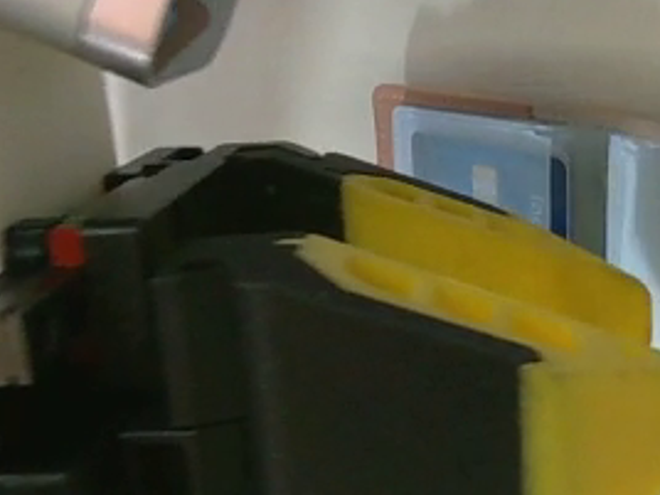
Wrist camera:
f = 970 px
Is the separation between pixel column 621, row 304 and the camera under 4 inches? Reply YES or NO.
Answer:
NO
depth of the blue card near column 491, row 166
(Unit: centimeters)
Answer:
22.5
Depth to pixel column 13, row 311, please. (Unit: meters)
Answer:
0.123
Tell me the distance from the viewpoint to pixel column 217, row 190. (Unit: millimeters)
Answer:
167
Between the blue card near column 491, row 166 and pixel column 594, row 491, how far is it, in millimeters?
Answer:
115
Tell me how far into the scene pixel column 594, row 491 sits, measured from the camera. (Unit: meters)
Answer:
0.121
